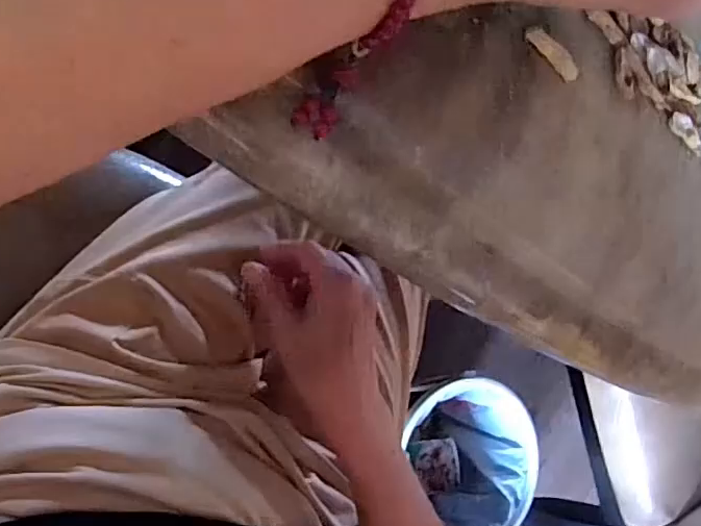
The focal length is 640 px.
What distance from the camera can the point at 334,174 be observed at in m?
0.23

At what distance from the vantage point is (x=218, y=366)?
1.373ft

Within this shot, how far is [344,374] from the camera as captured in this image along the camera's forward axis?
1.227 ft

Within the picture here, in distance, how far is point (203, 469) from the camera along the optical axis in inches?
12.55

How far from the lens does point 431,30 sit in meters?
0.24

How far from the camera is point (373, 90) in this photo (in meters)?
0.22

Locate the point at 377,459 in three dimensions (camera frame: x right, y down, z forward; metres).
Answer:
(0.018, 0.112, 0.360)

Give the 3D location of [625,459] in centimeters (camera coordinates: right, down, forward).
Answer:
(35.8, 22.4, 72.8)

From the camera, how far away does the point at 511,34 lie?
25.3cm

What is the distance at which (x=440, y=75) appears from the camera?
23.5cm

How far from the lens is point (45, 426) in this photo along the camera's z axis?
317mm
